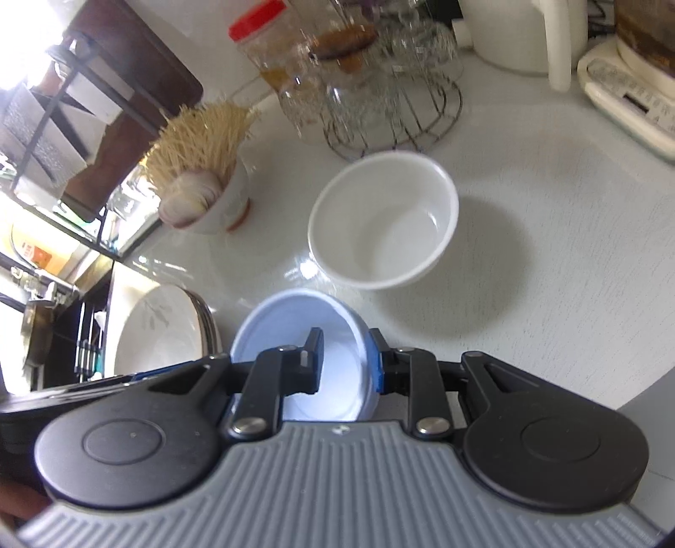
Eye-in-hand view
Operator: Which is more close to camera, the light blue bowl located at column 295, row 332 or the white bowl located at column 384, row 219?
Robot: light blue bowl
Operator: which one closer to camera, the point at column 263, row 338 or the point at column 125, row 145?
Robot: point at column 263, row 338
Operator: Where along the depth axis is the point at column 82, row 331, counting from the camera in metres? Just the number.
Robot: 0.592
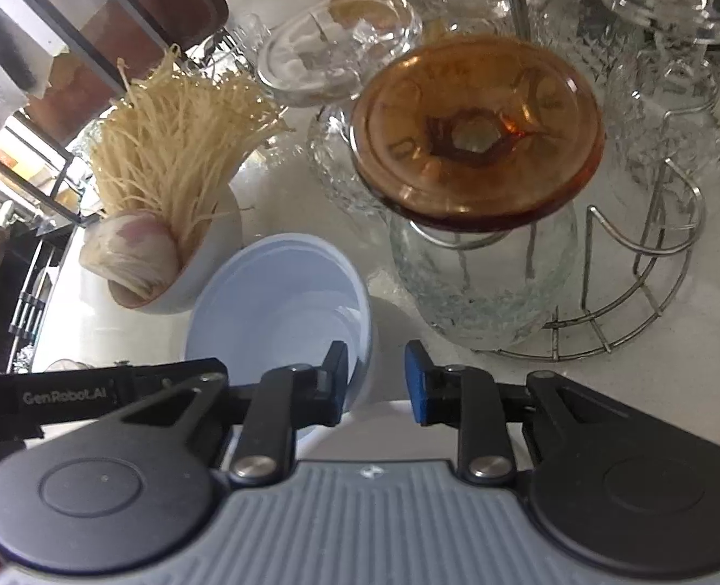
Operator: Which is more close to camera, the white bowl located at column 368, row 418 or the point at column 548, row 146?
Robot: point at column 548, row 146
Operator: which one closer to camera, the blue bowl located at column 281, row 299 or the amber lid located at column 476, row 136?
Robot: amber lid
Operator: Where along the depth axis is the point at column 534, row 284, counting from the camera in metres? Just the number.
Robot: 0.122
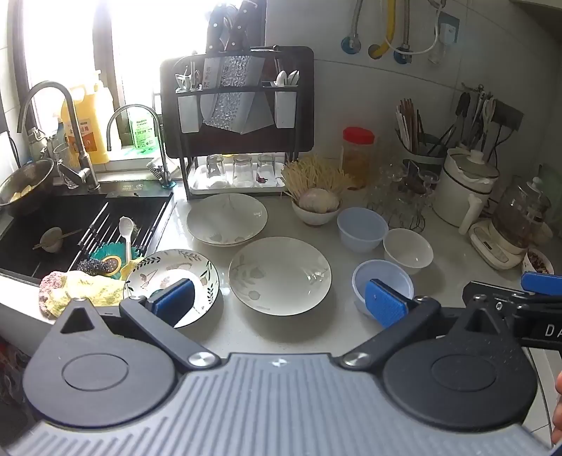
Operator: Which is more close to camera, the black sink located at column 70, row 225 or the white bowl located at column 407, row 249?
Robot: white bowl
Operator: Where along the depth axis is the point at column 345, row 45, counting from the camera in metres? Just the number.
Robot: 0.590
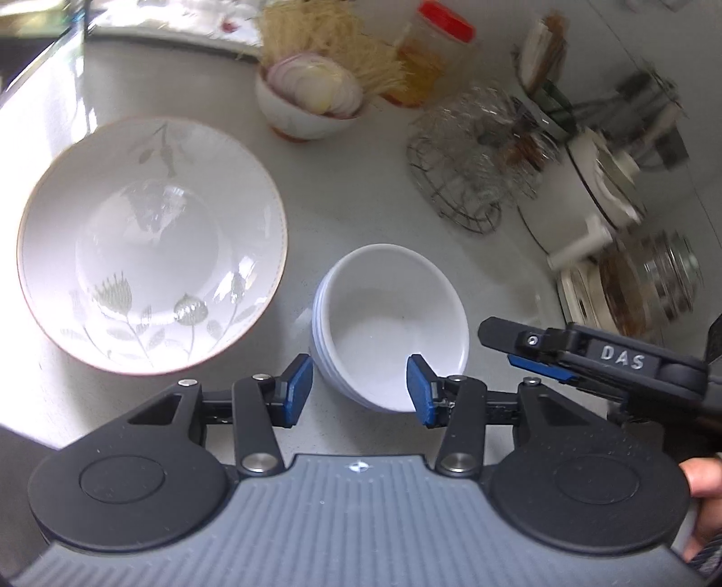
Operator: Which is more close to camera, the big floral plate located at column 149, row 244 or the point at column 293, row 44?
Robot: big floral plate located at column 149, row 244
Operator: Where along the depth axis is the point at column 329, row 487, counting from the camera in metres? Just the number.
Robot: 0.053
